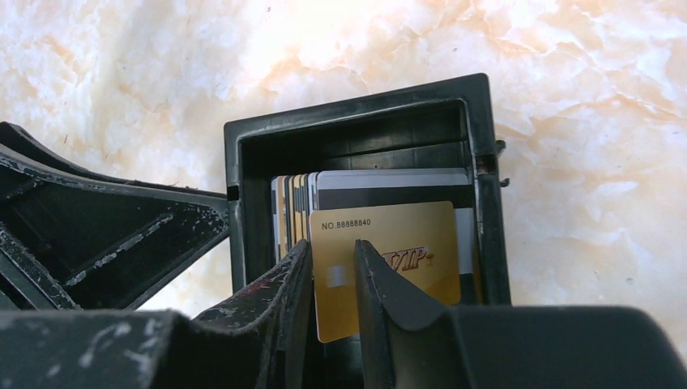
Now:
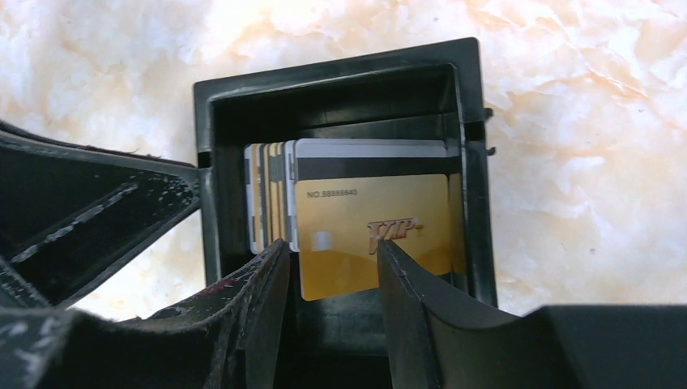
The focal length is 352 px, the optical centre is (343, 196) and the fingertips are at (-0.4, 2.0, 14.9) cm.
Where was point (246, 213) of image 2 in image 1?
[273, 241]
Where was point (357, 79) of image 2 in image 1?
[372, 115]
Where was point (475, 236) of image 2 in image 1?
[490, 267]
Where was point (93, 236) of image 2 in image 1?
[134, 262]
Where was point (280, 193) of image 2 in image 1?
[303, 222]
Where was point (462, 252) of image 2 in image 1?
[477, 283]
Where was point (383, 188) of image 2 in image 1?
[396, 217]
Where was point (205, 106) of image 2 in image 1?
[234, 144]
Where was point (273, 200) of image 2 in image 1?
[297, 229]
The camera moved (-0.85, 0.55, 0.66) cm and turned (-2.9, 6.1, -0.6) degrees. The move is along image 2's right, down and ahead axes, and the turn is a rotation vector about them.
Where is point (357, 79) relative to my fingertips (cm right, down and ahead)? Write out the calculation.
Match in image 1: (372, 115)
Lens distortion: small
With the camera's turn undone = (372, 115) rotated by (2.9, -6.1, 0.6) degrees = (336, 96)
Disparity in x = 336 - 357 = -21 px
Pixels from centre = 336 - 343 = -7 px
Depth = (focal length · move right - pixels from centre · move ahead) / disparity = (352 · (-0.85) - (-7) · 0.66) / (-21) = (-299.2 - (-4.62)) / (-21) = -294.58 / (-21) = 14.0 cm
Right of the camera = (x - centre x) · depth / focal length = (357 - 343) · 14.0 / 352 = 0.6 cm
Down from the camera = (y - centre y) · depth / focal length = (79 - 196) · 14.0 / 352 = -4.7 cm
Offset = (right, down, depth) - fingertips = (0.6, -4.7, 14.0) - (-0.4, 2.0, 14.9) = (1.0, -6.7, -0.9) cm
Between the fingers? no
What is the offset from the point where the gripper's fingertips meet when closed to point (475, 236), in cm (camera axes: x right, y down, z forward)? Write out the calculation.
Match in image 1: (490, 267)
Lens distortion: small
With the camera's turn undone = (490, 267) rotated by (2.9, -6.1, 0.6) degrees = (446, 248)
Disparity in x = 446 - 475 = -29 px
Pixels from centre = 446 - 343 = 103 px
Depth = (focal length · move right - pixels from centre · move ahead) / disparity = (352 · (-0.85) - 103 · 0.66) / (-29) = (-299.2 - 67.98) / (-29) = -367.18 / (-29) = 12.7 cm
Right of the camera = (x - centre x) · depth / focal length = (475 - 343) · 12.7 / 352 = 4.8 cm
Down from the camera = (y - centre y) · depth / focal length = (236 - 196) · 12.7 / 352 = 1.4 cm
Offset = (right, down, depth) - fingertips = (4.8, 1.4, 12.7) - (-0.4, 2.0, 14.9) = (5.2, -0.6, -2.2) cm
Between the fingers? no
